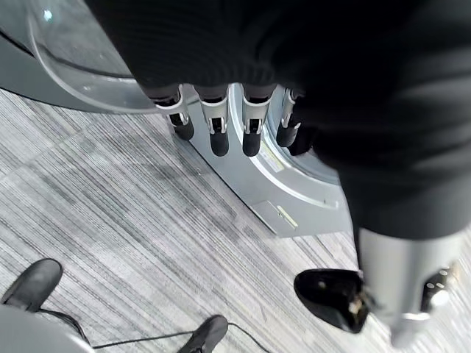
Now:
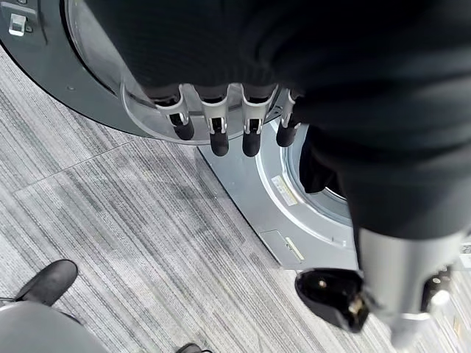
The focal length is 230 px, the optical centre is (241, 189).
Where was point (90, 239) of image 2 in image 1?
[68, 234]
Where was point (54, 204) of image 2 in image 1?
[22, 203]
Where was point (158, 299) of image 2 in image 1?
[153, 285]
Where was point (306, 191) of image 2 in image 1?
[292, 154]
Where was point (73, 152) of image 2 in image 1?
[31, 143]
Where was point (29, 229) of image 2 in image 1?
[1, 232]
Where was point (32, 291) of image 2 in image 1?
[15, 295]
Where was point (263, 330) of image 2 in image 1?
[264, 300]
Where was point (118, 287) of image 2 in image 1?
[108, 278]
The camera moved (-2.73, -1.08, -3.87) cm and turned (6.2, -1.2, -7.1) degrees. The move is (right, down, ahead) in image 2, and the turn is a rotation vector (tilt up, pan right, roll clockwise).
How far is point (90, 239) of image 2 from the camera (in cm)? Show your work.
Match in image 1: (68, 234)
Lens distortion: small
With the camera's turn undone = (68, 234) rotated by (-6.2, 1.2, 7.1) degrees = (66, 238)
Shift in x = 66 - 90 = -24 px
Pixels from centre = 66 - 241 = -175 px
Depth = (focal length * move right - pixels from centre * move ahead) / shift = (230 * (-2.73) - (-175) * (-3.87)) / (-24) = (-627.9 - 677.25) / (-24) = -1305.15 / (-24) = 54.4 cm
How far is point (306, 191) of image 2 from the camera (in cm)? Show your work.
Match in image 1: (292, 154)
Lens distortion: small
With the camera's turn undone = (292, 154) rotated by (-6.2, 1.2, 7.1) degrees = (299, 186)
Shift in x = 299 - 306 = -7 px, too small to triangulate
Estimated depth ≈ 57.3 cm
